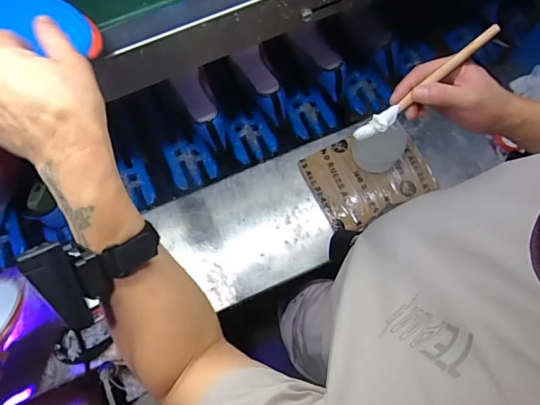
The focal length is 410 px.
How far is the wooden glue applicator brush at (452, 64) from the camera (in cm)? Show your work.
Edges: (358, 139), (499, 25)
Real span parallel to the image plane ≈ 20.7 cm
Span in the image = √((499 − 358)² + (139 − 25)²) = 181 px
Distance = focal length × real span ÷ span in the image = 410 × 20.7 ÷ 181 = 46.9 cm
